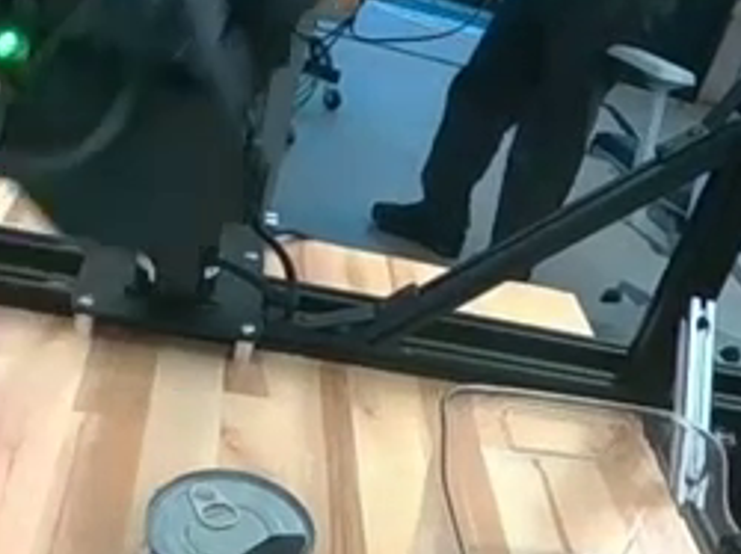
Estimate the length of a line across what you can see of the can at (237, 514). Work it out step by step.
Physical size ≈ 8.1 cm
Edge pixels: (146, 550), (290, 494)
Size in pixels = √((290 − 146)² + (550 − 494)²) = 155 px
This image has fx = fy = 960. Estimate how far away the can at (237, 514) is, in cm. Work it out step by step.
Depth = focal length × physical size / size in pixels = 960 × 8.1 / 155 = 50.2 cm
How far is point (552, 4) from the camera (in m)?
2.20
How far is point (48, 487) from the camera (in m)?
0.52
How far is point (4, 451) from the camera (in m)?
0.53
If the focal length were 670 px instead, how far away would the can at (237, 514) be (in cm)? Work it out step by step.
Depth = focal length × physical size / size in pixels = 670 × 8.1 / 155 = 35.0 cm
